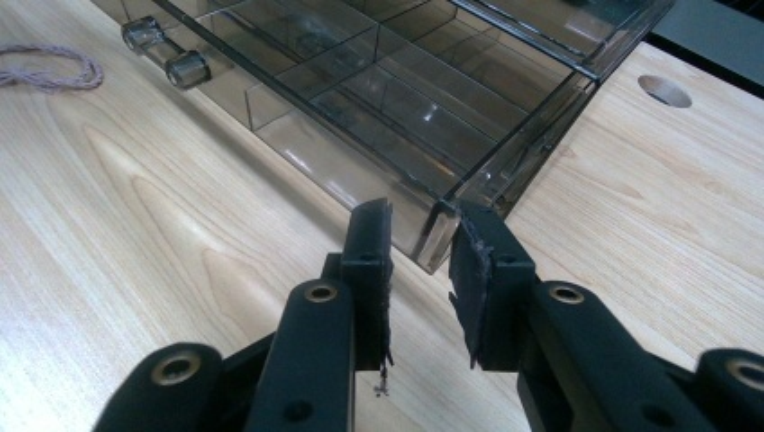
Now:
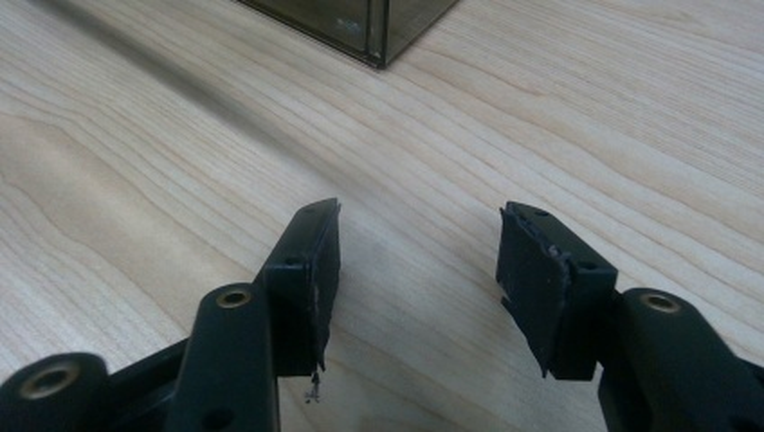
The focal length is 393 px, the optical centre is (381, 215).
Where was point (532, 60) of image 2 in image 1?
[583, 252]
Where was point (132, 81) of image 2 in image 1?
[299, 232]
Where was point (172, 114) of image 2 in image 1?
hidden
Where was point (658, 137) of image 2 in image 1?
[672, 332]
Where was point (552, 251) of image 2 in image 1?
on the gripper
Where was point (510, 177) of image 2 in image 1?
hidden
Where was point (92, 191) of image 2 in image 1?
hidden
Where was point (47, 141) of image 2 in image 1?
[244, 279]
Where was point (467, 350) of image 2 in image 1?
out of view
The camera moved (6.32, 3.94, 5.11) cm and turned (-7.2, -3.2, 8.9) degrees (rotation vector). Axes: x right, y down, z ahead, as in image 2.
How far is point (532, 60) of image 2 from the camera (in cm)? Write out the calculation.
Match in image 1: (583, 252)
Lens distortion: small
Corrected for the turn = (583, 252) rotated by (7.2, 3.2, -8.9) degrees = (611, 169)
Disparity in y = 169 - 60 = 109 px
Pixels from centre = 169 - 215 = -46 px
Depth = (focal length · move down - pixels from centre · move ahead) / disparity = (393 · 3.94 - (-46) · 5.11) / 109 = (1548.42 - (-235.06)) / 109 = 1783.48 / 109 = 16.4 cm
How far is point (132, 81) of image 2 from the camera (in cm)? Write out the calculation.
Match in image 1: (299, 232)
Lens distortion: small
Corrected for the turn = (299, 232) rotated by (7.2, 3.2, -8.9) degrees = (321, 193)
Disparity in x = 321 - 132 = 189 px
Pixels from centre = 321 - 381 = -60 px
Depth = (focal length · move right - pixels from centre · move ahead) / disparity = (393 · 6.32 - (-60) · 5.11) / 189 = (2483.76 - (-306.6)) / 189 = 2790.36 / 189 = 14.8 cm
